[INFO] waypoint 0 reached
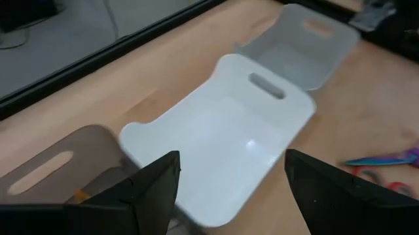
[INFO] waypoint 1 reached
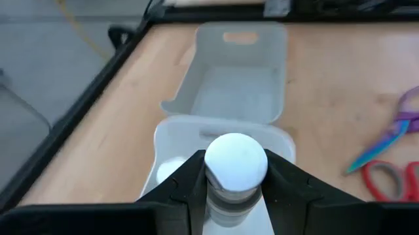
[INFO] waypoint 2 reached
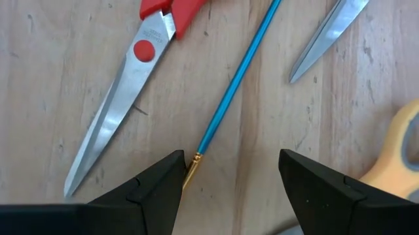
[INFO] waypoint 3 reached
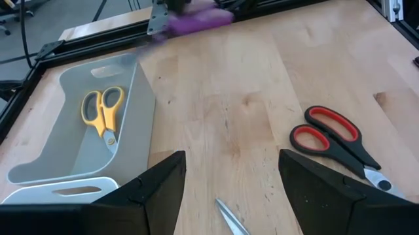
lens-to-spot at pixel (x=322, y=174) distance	0.075 metres
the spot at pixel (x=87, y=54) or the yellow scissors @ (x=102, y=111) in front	the yellow scissors @ (x=102, y=111)
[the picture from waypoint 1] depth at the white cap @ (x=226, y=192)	0.082 metres
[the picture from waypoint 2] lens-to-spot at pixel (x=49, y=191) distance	0.093 metres
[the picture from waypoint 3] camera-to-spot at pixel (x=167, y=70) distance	0.407 metres
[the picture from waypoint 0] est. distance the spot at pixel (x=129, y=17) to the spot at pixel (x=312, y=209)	2.247 metres
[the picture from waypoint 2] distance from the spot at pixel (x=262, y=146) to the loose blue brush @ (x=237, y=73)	0.039 metres
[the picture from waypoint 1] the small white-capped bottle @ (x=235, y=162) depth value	0.086 metres
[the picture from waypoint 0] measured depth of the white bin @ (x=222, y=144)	0.301 metres
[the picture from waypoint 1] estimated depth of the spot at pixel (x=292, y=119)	0.303 metres
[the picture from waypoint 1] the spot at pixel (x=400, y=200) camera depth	0.214 metres
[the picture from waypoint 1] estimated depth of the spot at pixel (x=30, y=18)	2.896 metres
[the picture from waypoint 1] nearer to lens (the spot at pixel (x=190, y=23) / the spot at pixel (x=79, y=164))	the spot at pixel (x=79, y=164)
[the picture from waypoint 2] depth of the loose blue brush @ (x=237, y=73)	0.102 metres
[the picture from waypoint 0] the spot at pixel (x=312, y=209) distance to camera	0.082 metres
